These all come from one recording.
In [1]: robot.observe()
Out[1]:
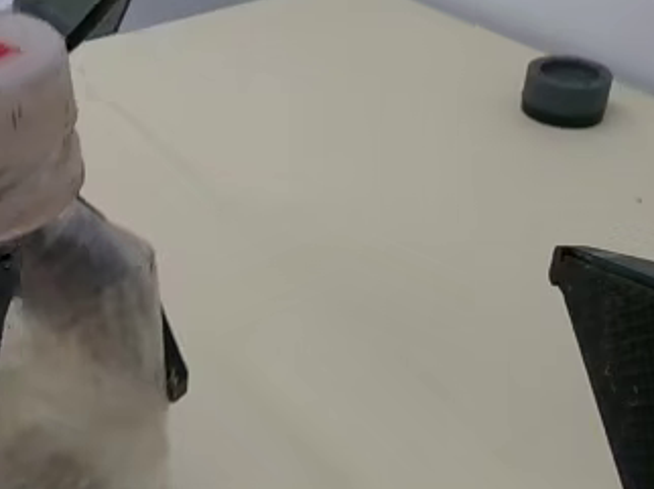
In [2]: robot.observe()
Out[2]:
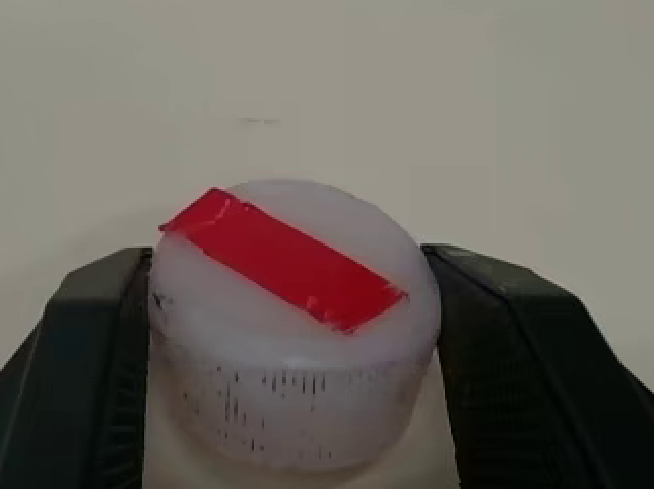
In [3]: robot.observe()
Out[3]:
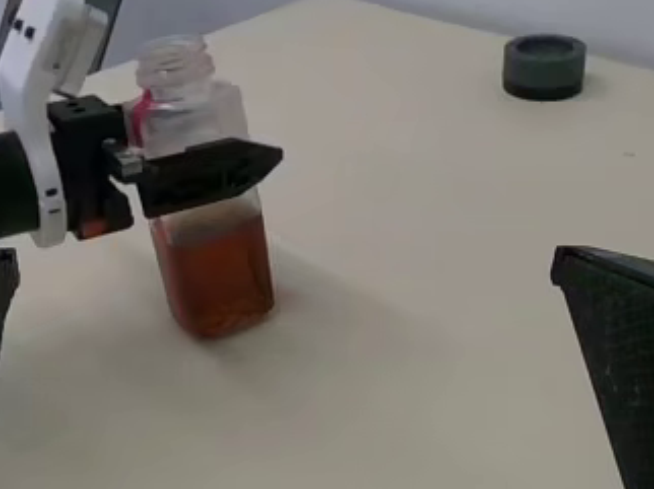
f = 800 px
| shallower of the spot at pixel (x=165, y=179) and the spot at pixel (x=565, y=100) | The spot at pixel (x=165, y=179) |
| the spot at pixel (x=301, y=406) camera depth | 39.8 centimeters |
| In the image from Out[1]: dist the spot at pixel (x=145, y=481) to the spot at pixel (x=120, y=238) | 5.4 centimeters |
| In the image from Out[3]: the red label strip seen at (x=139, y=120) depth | 35.2 centimeters |
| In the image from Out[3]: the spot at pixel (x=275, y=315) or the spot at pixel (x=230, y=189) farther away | The spot at pixel (x=275, y=315) |
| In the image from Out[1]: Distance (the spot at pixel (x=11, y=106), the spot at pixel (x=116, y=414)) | 6.4 centimeters |
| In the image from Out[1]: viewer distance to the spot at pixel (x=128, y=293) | 13.1 centimeters |
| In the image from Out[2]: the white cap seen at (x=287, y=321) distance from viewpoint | 8.7 centimeters |
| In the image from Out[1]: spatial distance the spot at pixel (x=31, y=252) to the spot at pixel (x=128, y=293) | 1.9 centimeters |
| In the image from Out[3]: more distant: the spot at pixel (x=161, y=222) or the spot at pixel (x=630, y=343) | The spot at pixel (x=161, y=222) |
